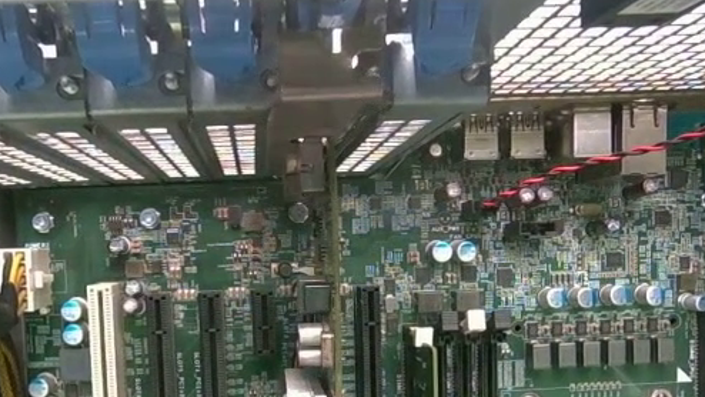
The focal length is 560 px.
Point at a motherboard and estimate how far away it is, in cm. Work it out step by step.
Location: (517, 363)
Opposite edges: (39, 314), (696, 366)
Apparent size = √((696 - 39)² + (366 - 314)²) = 659 px
True size ≈ 27.2 cm
Depth = focal length · true size / apparent size = 560 · 27.2 / 659 = 23.1 cm
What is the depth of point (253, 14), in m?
0.10
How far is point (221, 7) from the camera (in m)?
0.10
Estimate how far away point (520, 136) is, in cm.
21.0
